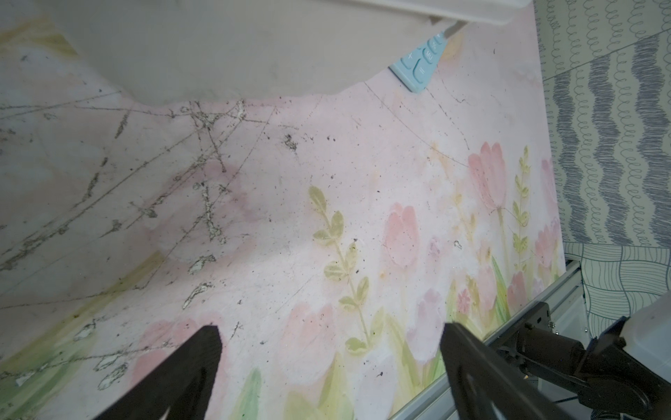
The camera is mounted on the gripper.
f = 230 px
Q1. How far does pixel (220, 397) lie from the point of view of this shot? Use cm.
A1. It's 16.7 centimetres away.

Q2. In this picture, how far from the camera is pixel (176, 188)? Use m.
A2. Somewhere near 0.160 metres.

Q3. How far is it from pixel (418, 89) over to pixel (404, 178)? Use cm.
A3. It's about 10.3 centimetres.

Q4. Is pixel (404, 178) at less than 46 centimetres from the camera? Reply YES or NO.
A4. YES

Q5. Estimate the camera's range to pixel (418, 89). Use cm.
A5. It's roughly 28.2 centimetres from the lens.

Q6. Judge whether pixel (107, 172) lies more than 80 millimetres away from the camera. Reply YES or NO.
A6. YES

